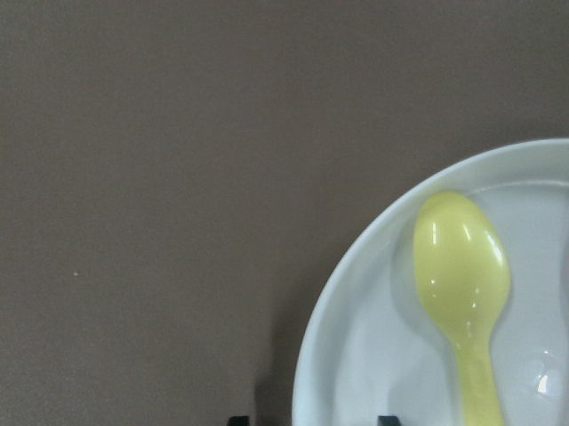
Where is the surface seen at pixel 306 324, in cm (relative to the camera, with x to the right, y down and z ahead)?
(0.9, 4.3, 16.3)

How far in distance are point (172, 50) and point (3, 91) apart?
0.067 m

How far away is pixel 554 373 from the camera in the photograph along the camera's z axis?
0.154 meters

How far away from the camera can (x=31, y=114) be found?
15.9cm

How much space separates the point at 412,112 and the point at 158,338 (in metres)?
0.133

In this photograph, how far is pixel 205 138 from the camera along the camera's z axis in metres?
0.160

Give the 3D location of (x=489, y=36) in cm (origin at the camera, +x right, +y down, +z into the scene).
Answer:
(8.0, -6.9, 16.0)

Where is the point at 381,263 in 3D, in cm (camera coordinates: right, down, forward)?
(3.6, 1.8, 15.3)

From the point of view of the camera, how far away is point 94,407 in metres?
0.163

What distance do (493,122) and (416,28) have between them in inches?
1.86

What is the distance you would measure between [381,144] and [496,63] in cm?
5.5

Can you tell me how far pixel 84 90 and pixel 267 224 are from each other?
0.088m

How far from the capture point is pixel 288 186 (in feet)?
0.529

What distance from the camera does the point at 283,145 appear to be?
16.1 cm

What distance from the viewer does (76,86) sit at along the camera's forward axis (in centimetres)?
15.9

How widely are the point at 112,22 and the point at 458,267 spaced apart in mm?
159

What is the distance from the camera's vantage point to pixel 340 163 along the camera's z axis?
0.529 feet

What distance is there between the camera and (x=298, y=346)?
0.163 m
